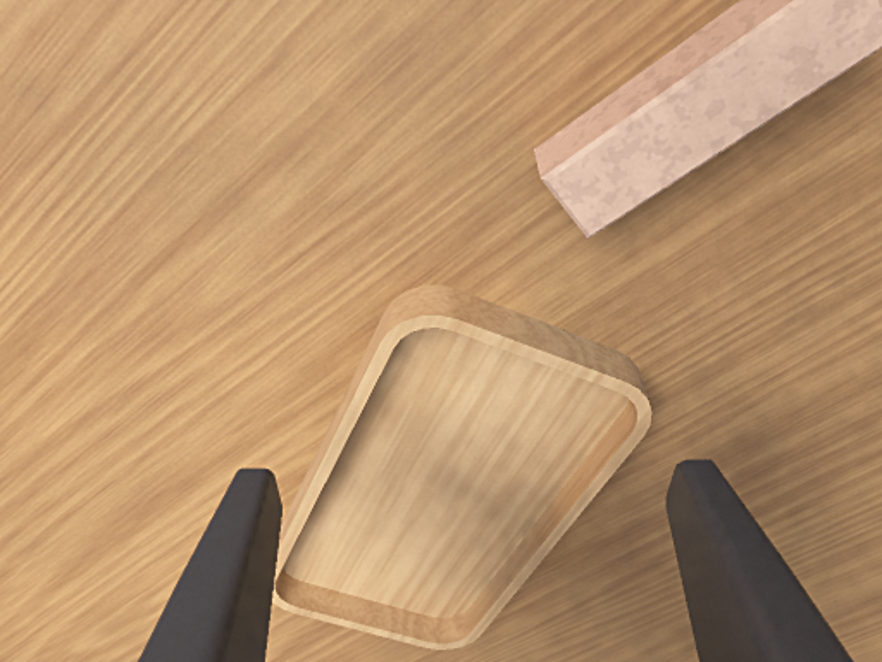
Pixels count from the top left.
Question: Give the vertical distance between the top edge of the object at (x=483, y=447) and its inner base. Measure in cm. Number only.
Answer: 0.8

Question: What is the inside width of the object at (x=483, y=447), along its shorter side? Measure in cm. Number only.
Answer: 5.5

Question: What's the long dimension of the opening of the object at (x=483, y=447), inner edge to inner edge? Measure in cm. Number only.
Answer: 9.8

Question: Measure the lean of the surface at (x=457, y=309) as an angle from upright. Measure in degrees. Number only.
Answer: 1

